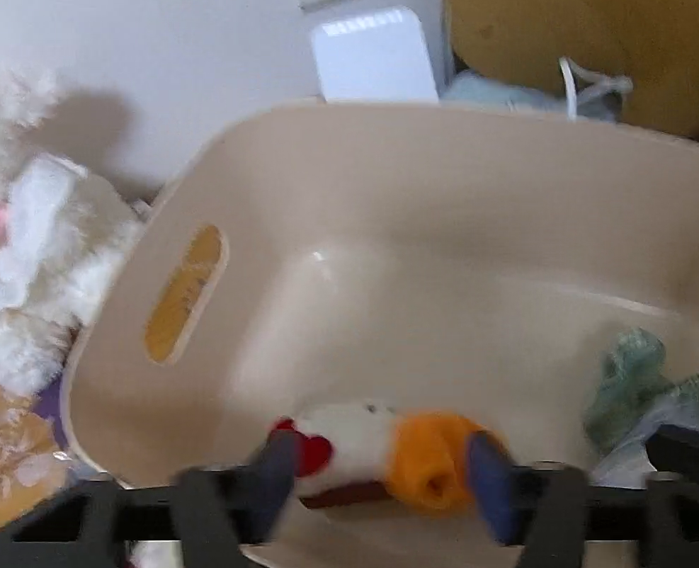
[INFO] distance camera to point column 311, row 361 (inches): 12
[INFO] nearer to lens (point column 336, row 279 / point column 564, row 512): point column 564, row 512
[INFO] point column 311, row 494 observed depth (inches): 9
[INFO] direct distance point column 435, row 64–point column 145, row 32 (inches): 11
